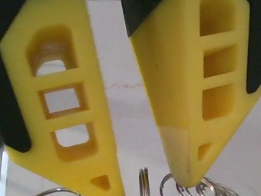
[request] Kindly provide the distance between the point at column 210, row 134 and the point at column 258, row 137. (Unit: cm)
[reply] around 51.2 centimeters
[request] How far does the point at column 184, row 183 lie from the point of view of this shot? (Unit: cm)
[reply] around 9.9 centimeters
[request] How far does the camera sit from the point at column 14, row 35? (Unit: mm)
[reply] around 66 millimeters
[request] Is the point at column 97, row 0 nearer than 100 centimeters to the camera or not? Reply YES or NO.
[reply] YES
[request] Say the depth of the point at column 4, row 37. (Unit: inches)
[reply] around 2.6 inches
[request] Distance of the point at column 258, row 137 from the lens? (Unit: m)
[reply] around 0.551 meters
